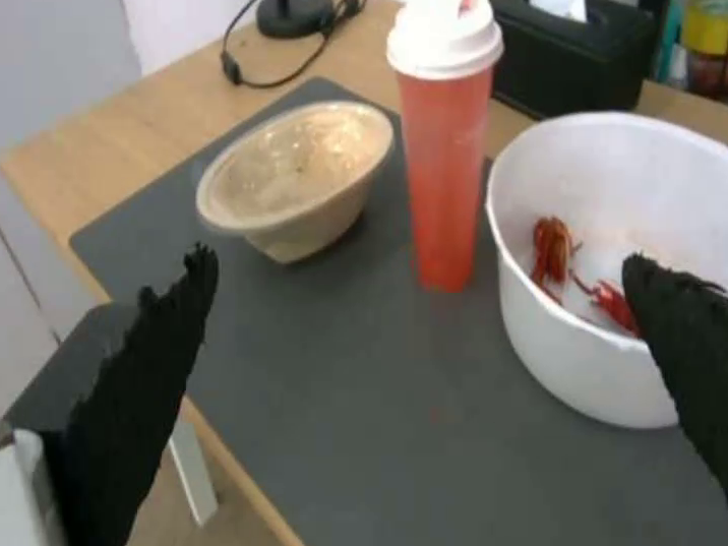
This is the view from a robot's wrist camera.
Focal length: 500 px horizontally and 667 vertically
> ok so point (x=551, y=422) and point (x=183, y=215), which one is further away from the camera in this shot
point (x=183, y=215)
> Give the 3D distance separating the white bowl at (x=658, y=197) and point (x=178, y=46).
1139 millimeters
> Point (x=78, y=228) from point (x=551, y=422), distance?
560 millimeters
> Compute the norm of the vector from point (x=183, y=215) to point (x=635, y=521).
514 millimeters
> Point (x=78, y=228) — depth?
612 millimeters
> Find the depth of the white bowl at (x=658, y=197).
465 millimeters
